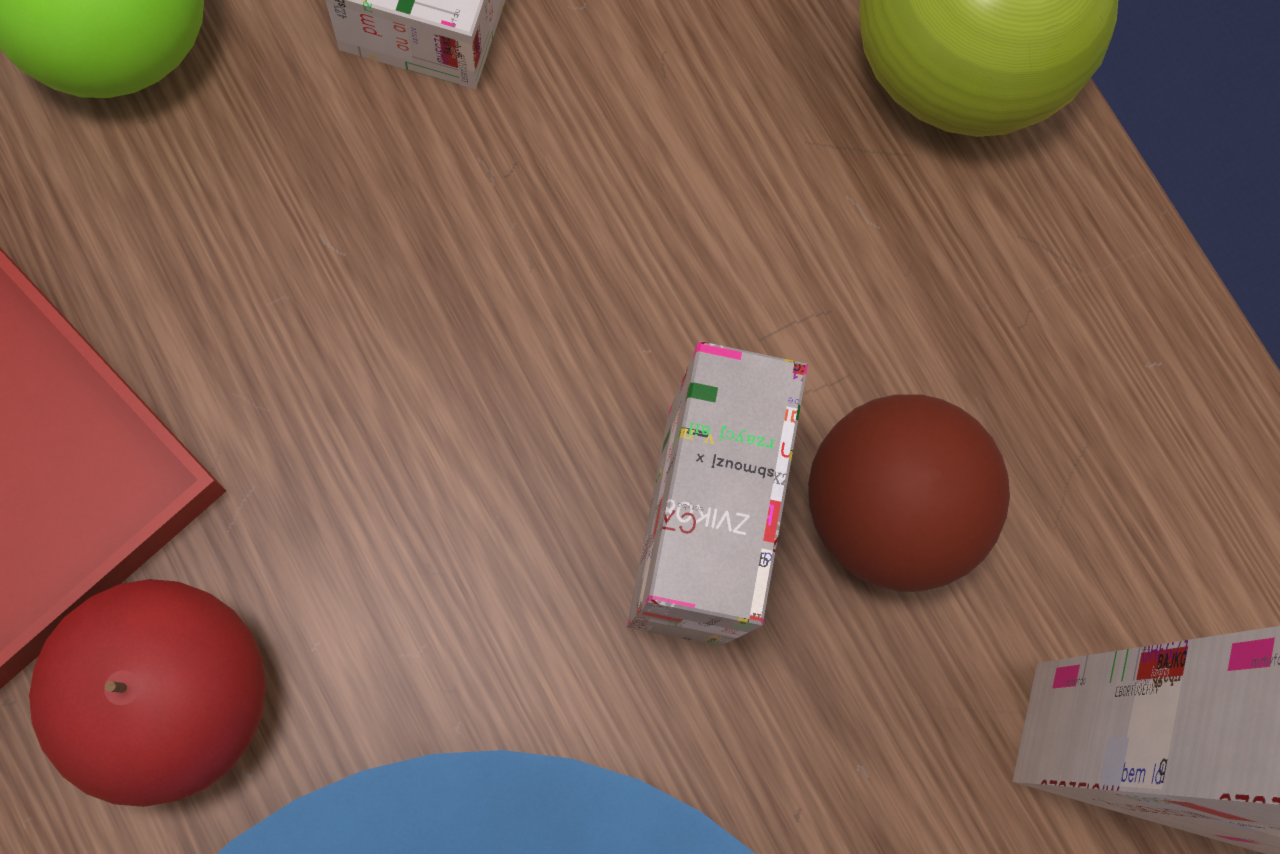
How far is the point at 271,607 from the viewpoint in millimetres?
416

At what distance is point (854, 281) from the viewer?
451 mm

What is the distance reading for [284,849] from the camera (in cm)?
38.4

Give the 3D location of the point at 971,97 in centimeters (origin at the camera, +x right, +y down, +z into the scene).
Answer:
(9.7, -9.7, 41.6)

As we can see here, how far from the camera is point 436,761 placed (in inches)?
15.35

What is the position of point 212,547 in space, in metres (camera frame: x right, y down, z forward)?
(-0.126, 0.035, 0.418)

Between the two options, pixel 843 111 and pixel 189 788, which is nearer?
pixel 189 788

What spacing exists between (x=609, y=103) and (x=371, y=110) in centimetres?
7.6

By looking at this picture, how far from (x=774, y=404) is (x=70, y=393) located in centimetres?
21.3

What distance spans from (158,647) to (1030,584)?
0.253 meters

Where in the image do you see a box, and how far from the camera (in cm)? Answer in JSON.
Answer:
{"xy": [718, 496], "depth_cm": 35.1}

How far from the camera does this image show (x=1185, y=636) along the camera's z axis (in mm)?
434

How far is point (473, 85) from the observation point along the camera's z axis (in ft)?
1.483

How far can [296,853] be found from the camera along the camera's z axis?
1.264 ft

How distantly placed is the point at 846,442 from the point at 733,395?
0.169ft

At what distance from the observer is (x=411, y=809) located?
39.0cm

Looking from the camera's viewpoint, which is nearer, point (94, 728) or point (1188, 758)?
point (1188, 758)
